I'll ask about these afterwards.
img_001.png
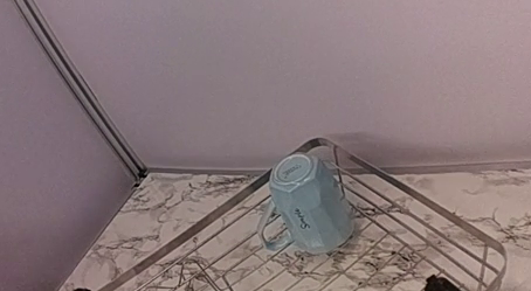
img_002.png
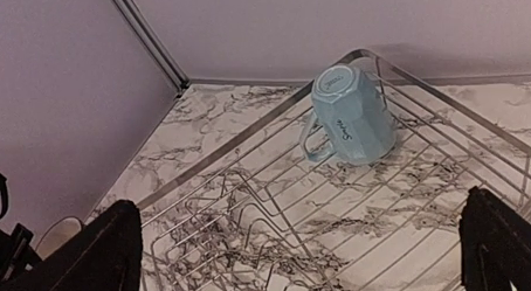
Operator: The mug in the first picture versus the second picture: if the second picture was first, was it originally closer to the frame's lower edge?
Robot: No.
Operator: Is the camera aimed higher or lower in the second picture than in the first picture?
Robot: Lower.
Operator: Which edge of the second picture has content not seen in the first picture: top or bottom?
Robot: Bottom.
